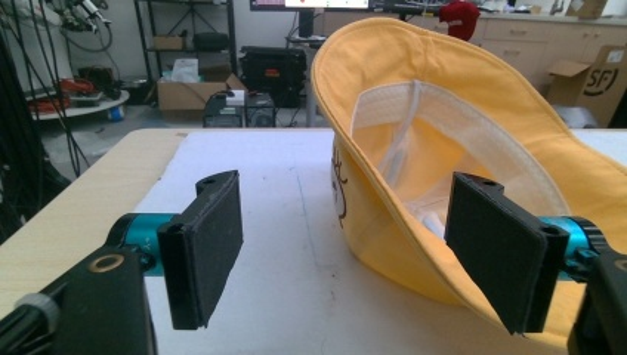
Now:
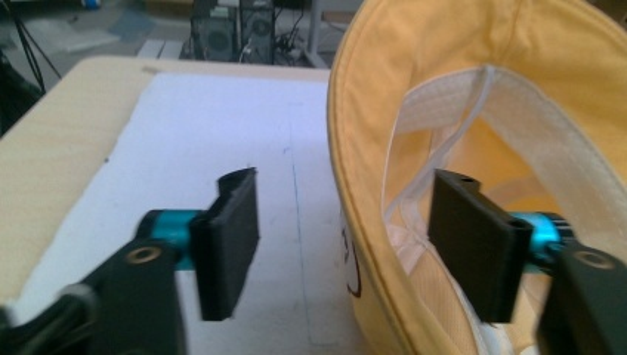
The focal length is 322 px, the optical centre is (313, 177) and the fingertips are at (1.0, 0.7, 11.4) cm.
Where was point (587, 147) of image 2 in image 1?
[494, 126]
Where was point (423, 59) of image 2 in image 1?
[369, 72]
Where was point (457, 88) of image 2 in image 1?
[398, 94]
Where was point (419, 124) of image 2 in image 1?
[377, 119]
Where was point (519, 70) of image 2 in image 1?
[437, 82]
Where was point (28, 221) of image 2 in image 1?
[102, 220]
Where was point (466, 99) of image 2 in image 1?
[406, 102]
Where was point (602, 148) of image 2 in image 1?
[504, 126]
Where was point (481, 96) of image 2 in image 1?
[415, 100]
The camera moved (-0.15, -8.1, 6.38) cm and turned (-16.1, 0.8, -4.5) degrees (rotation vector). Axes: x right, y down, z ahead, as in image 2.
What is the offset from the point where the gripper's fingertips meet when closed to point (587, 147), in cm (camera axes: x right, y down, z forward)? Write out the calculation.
In image 1: (494, 126)
Lens distortion: small
Corrected for the turn = (494, 126) rotated by (16.1, -0.8, 4.5) degrees = (510, 43)
Parallax in y = 43 − 147 = -104 px
Pixels from centre = 43 − 177 = -134 px
Depth = (focal length × move down − pixels from centre × move ahead) ÷ parallax = (322 × (-8.1) − (-134) × 6.38) ÷ (-104) = (-2608.2 − (-854.92)) ÷ (-104) = -1753.28 ÷ (-104) = 16.9 cm
Right of the camera = (x − centre x) × depth ÷ focal length = (587 − 313) × 16.9 ÷ 322 = 14.4 cm
Down from the camera = (y − centre y) × depth ÷ focal length = (147 − 177) × 16.9 ÷ 322 = -1.6 cm
Offset = (right, down, depth) − fingertips = (14.4, -1.6, 16.9) − (1.0, 0.7, 11.4) = (13.4, -2.3, 5.5) cm
Between the fingers? no
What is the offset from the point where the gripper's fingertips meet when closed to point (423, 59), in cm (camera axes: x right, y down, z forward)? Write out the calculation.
In image 1: (369, 72)
Lens distortion: small
Corrected for the turn = (369, 72) rotated by (16.1, -0.8, 4.5) degrees = (385, -35)
Parallax in y = -35 − 59 = -94 px
Pixels from centre = -35 − 177 = -212 px
Depth = (focal length × move down − pixels from centre × move ahead) ÷ parallax = (322 × (-8.1) − (-212) × 6.38) ÷ (-94) = (-2608.2 − (-1352.56)) ÷ (-94) = -1255.64 ÷ (-94) = 13.4 cm
Right of the camera = (x − centre x) × depth ÷ focal length = (423 − 313) × 13.4 ÷ 322 = 4.6 cm
Down from the camera = (y − centre y) × depth ÷ focal length = (59 − 177) × 13.4 ÷ 322 = -4.9 cm
Offset = (right, down, depth) − fingertips = (4.6, -4.9, 13.4) − (1.0, 0.7, 11.4) = (3.6, -5.6, 2.0) cm
Between the fingers? no
